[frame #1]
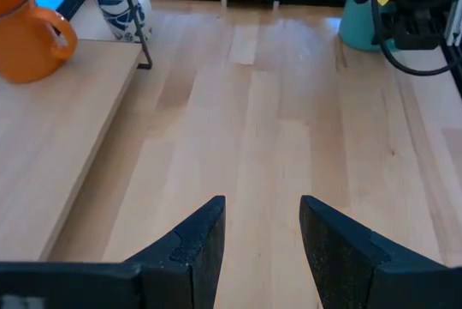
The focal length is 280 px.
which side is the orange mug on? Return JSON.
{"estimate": "left"}
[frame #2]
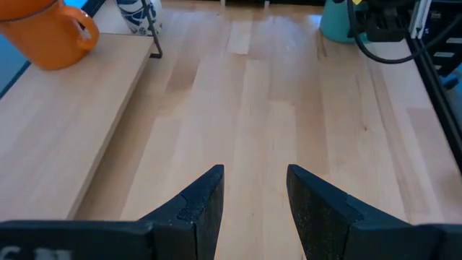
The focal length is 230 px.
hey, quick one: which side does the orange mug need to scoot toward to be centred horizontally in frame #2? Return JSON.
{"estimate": "right"}
